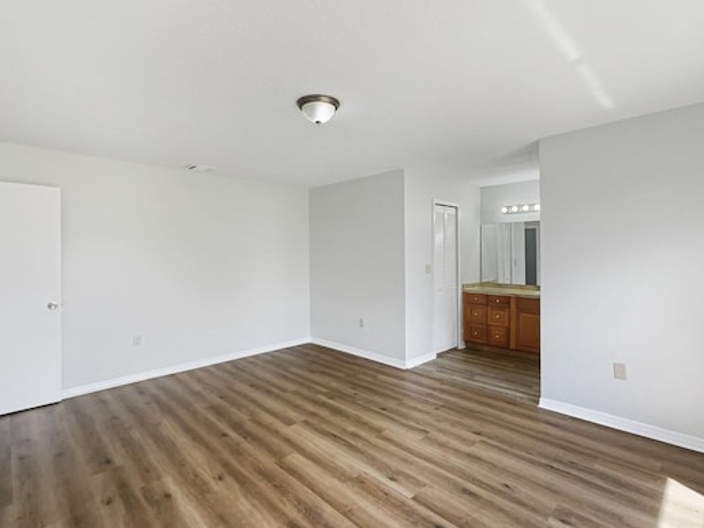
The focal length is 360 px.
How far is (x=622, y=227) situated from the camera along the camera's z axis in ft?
9.26

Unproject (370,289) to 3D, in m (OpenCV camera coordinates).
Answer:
(0.25, 0.35, 4.81)

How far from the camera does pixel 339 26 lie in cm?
170

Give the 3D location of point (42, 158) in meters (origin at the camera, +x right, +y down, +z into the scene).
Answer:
(-2.97, -1.01, 3.61)

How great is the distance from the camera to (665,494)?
6.68 ft

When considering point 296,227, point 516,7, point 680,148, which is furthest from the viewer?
point 296,227

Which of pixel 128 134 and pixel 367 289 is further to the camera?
pixel 367 289

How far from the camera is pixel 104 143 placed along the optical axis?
3441mm

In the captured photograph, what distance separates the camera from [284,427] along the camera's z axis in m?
2.96

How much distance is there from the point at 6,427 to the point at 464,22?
4.40 metres

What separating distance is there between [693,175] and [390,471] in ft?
9.62

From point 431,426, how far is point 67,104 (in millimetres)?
3567

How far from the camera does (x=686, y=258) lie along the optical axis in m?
2.56

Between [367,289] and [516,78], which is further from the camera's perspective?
[367,289]

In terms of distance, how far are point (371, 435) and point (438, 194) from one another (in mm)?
3262

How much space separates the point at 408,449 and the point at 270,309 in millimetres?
3260

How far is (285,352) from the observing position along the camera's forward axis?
5.21 m

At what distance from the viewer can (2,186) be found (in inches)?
129

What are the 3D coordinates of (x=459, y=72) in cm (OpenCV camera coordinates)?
(62, -110, 211)

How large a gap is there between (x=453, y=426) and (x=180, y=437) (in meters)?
2.16

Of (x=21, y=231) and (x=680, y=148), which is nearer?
(x=680, y=148)

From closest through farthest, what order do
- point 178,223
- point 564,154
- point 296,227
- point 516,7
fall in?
point 516,7 → point 564,154 → point 178,223 → point 296,227

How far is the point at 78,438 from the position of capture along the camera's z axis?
9.30ft
